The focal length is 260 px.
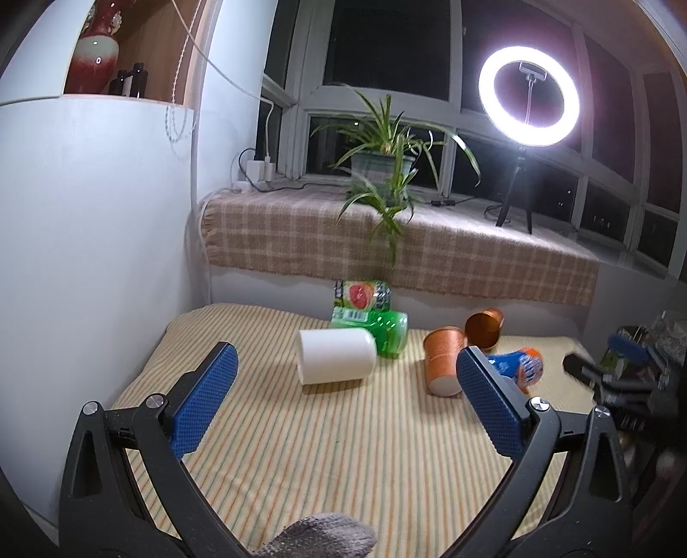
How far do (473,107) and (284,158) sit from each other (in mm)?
924

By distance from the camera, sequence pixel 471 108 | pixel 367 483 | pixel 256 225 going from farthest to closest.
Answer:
1. pixel 471 108
2. pixel 256 225
3. pixel 367 483

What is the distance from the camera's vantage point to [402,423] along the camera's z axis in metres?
0.280

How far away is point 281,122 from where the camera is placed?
1014 millimetres

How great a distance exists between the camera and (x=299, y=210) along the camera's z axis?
1.504 ft

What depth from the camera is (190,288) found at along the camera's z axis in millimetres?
497

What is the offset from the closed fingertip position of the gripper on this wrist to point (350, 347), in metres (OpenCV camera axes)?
(0.008, 0.060, 0.189)

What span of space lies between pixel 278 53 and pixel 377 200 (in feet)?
3.274

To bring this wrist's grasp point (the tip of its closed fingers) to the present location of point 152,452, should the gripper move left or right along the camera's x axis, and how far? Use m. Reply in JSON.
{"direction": "left", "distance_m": 0.049}

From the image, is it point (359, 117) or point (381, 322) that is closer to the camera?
point (381, 322)

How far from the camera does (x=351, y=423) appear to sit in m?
0.278

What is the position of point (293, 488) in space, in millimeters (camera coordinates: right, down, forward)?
(-49, 212, 190)

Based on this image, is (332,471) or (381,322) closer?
(332,471)

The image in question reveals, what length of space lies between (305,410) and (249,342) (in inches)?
6.20

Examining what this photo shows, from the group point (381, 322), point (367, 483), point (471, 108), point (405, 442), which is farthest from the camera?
point (471, 108)

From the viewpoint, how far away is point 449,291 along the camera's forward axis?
487mm

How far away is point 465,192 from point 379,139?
31.59 inches

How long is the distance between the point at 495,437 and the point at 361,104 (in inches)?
48.61

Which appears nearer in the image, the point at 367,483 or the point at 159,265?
the point at 367,483

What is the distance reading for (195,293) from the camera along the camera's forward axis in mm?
512

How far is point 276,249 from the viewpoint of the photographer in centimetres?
48.5

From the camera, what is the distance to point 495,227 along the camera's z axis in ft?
1.655

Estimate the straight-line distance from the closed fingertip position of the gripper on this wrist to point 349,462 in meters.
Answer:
0.192

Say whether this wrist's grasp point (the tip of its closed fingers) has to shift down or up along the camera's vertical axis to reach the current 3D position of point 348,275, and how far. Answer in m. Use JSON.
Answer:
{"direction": "up", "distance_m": 0.028}

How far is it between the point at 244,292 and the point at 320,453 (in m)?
0.379

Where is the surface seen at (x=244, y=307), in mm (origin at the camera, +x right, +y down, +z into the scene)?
(-195, 70, 488)

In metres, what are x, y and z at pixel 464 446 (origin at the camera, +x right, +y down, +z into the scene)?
(0.144, 0.210, 0.241)
